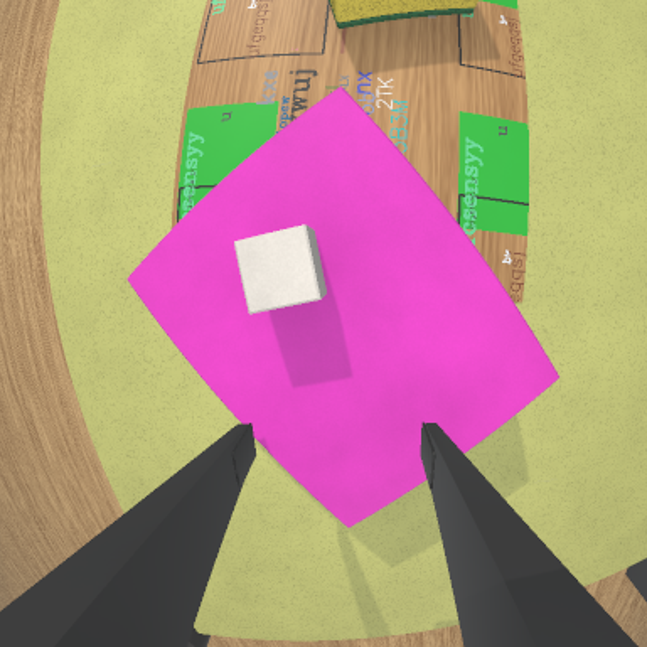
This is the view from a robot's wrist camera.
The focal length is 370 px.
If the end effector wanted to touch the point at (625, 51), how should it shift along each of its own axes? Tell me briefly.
About 8 inches right, 9 inches up and 3 inches forward.

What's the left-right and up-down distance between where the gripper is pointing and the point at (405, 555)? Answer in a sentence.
You'd go 2 inches right and 6 inches down.

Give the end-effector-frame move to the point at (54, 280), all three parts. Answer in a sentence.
I'd say 8 inches left, 2 inches up and 3 inches forward.

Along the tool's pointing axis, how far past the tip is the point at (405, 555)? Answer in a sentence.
That'd be 3 inches.

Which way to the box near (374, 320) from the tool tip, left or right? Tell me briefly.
Hmm, right.

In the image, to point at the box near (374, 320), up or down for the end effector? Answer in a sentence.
It has to go up to point at the box near (374, 320).

